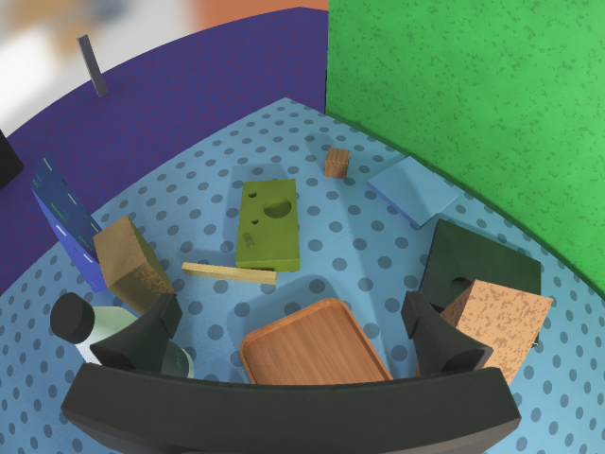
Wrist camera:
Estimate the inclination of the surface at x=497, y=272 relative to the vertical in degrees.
roughly 90 deg
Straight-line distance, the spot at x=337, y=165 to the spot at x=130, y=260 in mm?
roughly 295 millimeters
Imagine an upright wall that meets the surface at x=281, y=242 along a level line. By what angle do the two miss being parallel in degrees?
roughly 90 deg
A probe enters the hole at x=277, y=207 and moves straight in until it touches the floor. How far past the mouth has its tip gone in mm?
roughly 11 millimeters
